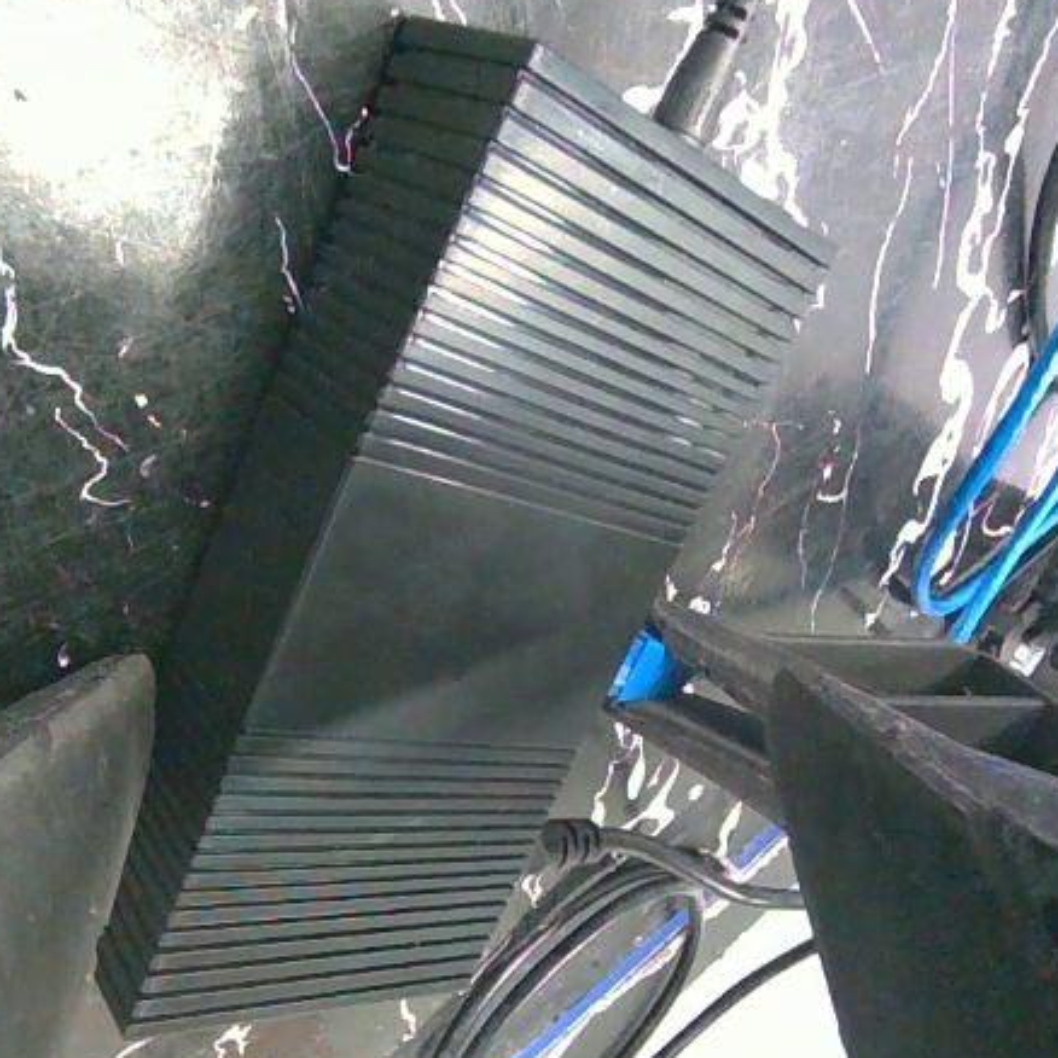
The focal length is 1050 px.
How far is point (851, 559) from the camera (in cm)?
31.4
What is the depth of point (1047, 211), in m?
0.278
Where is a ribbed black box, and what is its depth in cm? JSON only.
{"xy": [556, 293], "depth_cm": 13.3}
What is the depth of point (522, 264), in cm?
12.8
